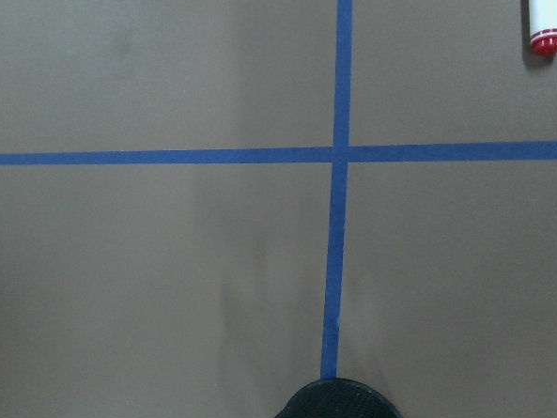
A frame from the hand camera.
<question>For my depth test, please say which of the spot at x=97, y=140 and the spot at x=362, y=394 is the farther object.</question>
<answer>It's the spot at x=97, y=140.</answer>
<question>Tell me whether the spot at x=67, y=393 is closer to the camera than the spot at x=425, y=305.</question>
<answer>no</answer>
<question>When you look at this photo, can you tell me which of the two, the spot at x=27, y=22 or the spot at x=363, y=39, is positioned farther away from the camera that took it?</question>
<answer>The spot at x=27, y=22 is deeper.</answer>
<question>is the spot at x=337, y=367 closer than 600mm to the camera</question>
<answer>yes</answer>
